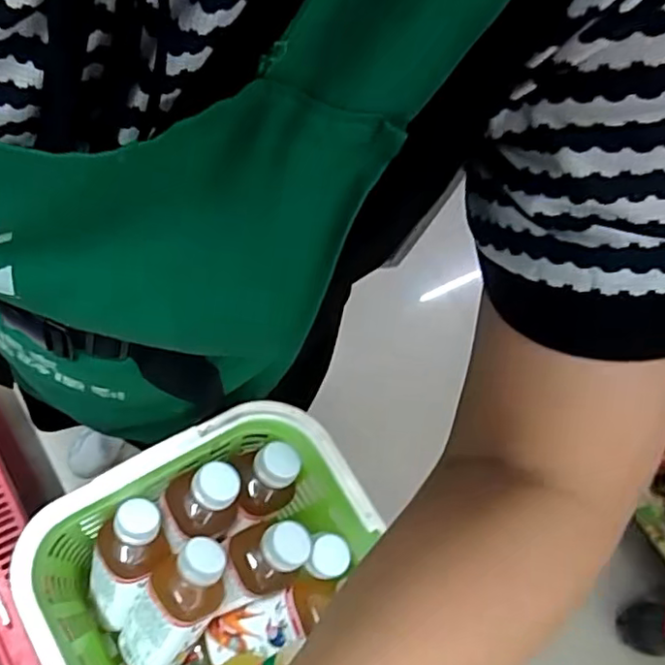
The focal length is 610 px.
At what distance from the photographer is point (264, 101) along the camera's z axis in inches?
8.00

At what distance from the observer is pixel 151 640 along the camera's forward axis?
0.511 meters

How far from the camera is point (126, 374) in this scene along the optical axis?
41.0 centimetres

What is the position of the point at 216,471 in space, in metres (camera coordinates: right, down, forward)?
(-0.110, 0.126, 0.519)

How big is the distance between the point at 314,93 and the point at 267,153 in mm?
27

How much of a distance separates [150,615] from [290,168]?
453mm

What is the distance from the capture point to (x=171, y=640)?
507 millimetres

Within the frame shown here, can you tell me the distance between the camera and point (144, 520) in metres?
0.507

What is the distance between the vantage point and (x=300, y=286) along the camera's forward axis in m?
0.254

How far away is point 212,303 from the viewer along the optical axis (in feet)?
0.876

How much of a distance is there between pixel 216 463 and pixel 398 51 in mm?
405

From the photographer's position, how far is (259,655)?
21.22 inches

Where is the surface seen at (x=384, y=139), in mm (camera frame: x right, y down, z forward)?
(11, -58, 211)

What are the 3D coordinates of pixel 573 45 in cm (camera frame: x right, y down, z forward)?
(5.7, -7.3, 19.4)

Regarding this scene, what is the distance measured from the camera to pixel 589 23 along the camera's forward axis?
18.8 cm

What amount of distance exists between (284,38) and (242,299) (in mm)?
103
